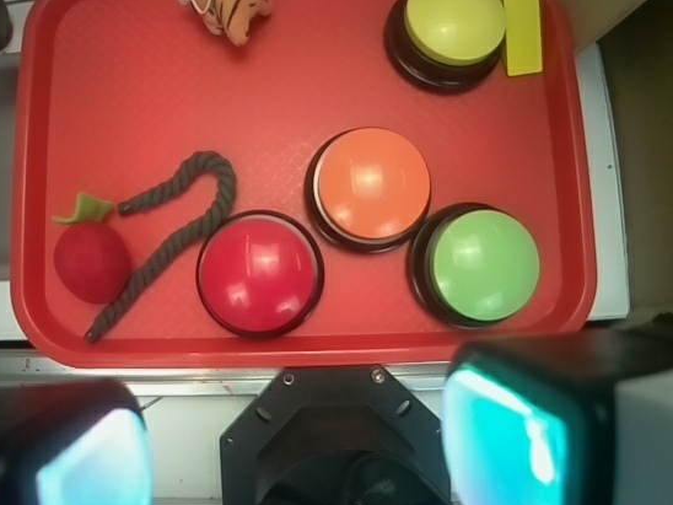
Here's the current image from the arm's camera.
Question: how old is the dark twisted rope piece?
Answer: Can't tell from a photo

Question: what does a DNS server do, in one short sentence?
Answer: It translates domain names into IP addresses.

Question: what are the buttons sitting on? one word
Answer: Tray

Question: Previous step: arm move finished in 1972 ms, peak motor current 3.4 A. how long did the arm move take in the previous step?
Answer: The arm move took 1972 ms.

Question: Okay, the orange button at <370, 183> versus the yellow block at <522, 27>: which one's closer to the camera? Format: JSON
Answer: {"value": "orange button"}

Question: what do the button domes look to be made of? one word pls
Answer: Plastic

